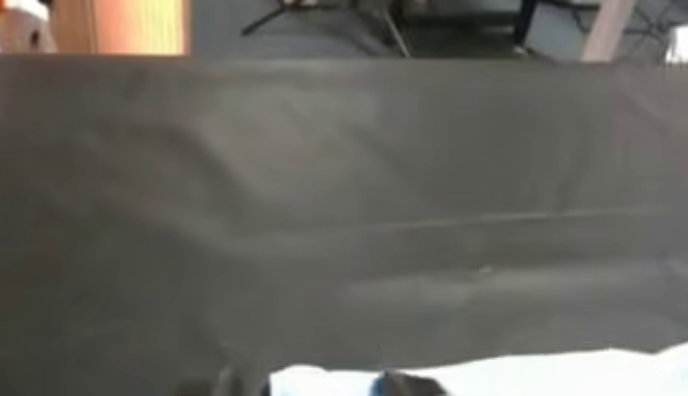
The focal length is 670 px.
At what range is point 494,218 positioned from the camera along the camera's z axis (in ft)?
1.06

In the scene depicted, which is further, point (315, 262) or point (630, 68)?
point (630, 68)

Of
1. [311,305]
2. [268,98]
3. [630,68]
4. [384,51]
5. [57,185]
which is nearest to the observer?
[311,305]

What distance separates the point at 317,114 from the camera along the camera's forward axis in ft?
1.22

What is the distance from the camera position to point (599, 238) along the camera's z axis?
321mm

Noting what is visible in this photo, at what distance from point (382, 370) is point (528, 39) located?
244.5 centimetres

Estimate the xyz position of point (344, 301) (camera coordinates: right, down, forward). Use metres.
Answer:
(0.000, 0.042, 0.268)

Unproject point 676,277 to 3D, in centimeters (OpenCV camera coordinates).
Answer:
(14.8, 3.6, 30.8)

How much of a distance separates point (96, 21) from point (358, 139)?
1.54 metres

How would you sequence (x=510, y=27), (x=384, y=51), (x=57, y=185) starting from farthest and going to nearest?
(x=510, y=27) → (x=384, y=51) → (x=57, y=185)

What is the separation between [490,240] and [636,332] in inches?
2.76

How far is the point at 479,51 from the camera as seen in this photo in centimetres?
239.3

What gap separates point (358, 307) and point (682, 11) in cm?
318.3

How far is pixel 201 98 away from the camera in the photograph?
368 millimetres

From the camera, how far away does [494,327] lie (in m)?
0.27

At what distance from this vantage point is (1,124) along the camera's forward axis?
32.5cm

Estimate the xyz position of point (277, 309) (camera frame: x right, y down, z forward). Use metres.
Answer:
(-0.027, 0.044, 0.258)

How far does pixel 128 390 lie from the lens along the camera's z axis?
22.0 centimetres

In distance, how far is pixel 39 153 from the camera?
12.29 inches

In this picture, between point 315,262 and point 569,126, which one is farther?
point 569,126

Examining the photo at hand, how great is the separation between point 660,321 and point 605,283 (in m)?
0.03

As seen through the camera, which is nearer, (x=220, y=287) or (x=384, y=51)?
(x=220, y=287)

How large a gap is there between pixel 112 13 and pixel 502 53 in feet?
4.47
